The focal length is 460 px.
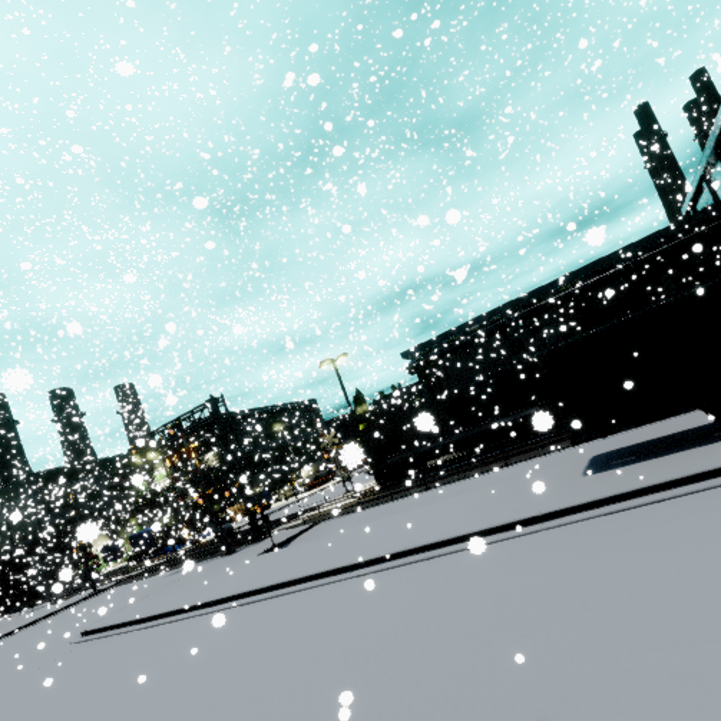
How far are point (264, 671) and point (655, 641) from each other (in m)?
6.59

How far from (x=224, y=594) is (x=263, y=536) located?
11.6m

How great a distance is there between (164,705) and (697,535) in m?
9.80

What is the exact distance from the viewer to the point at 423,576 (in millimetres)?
9816

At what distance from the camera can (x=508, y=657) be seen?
546cm

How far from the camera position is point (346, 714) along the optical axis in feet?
10.1

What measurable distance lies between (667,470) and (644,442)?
13.7 feet

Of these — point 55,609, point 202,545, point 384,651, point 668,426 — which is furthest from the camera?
point 202,545

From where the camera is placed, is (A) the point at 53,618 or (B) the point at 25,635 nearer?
(B) the point at 25,635

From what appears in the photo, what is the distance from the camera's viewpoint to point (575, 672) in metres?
4.66

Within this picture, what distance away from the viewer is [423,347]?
45476mm

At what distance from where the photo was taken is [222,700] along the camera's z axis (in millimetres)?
7594

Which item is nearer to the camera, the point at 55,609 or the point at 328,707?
the point at 328,707

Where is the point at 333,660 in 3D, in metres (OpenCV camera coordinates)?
(-0.44, 5.06, 7.42)

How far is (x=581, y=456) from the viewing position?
16.5 m

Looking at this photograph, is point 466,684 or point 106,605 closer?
point 466,684

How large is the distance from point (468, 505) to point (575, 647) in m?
9.21

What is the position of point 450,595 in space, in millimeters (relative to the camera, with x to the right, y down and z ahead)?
(1705, 4422, 8168)

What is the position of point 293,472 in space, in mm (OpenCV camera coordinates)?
(-10699, 18665, 74810)

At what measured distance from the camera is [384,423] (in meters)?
28.8

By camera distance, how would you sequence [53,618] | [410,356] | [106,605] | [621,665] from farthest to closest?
[410,356] > [53,618] > [106,605] > [621,665]

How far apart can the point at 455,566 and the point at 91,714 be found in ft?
26.7

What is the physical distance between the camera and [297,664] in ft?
25.7
